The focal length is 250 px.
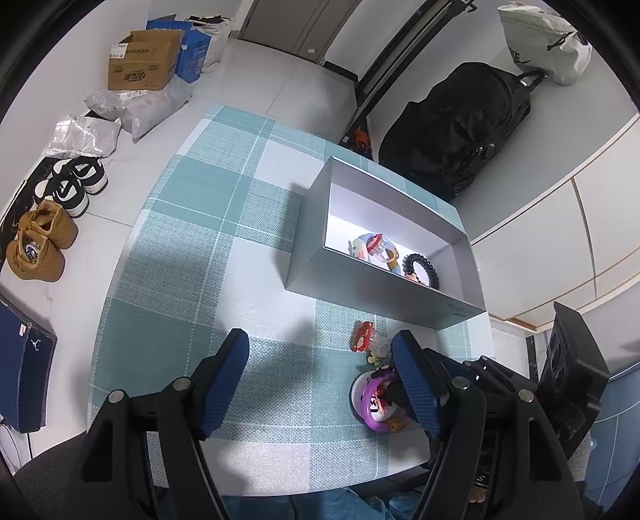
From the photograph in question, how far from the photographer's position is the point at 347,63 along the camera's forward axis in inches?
65.82

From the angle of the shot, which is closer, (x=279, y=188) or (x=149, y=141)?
(x=279, y=188)

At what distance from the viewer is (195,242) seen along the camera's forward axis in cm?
16.5

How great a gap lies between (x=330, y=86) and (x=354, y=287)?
1.951m

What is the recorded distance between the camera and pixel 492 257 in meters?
0.528

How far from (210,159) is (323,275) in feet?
0.524

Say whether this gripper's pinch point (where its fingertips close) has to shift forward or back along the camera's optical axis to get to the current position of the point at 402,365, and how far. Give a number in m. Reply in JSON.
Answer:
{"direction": "back", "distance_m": 0.031}

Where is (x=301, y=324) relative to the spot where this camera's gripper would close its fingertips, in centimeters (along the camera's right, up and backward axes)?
(-1.3, -0.3, -4.8)

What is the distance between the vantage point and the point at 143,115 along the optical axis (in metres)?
0.551

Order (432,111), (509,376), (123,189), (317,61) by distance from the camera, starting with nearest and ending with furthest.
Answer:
(509,376) < (432,111) < (123,189) < (317,61)

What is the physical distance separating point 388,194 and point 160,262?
0.197m

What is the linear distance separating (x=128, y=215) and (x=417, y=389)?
748 millimetres

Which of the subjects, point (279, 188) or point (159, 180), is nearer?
point (159, 180)

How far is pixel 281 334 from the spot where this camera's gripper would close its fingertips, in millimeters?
47

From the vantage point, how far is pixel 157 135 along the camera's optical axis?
65.5 centimetres

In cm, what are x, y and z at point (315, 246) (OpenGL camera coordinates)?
(-0.2, 1.6, -14.6)

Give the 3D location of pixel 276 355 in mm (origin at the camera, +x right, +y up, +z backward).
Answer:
(-29, -56, -159)

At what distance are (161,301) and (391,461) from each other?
0.214m

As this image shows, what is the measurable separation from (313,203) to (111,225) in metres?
0.642

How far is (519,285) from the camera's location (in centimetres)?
64.8

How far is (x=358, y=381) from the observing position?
0.176 metres

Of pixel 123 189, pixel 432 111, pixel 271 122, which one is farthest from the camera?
pixel 123 189

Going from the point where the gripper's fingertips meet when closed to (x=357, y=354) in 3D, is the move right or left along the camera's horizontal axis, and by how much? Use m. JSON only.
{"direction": "right", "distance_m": 0.030}

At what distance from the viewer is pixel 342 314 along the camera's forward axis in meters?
0.199

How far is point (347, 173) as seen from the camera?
19.7cm

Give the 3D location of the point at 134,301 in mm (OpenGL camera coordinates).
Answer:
(-120, -18, -126)

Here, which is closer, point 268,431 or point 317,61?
point 268,431
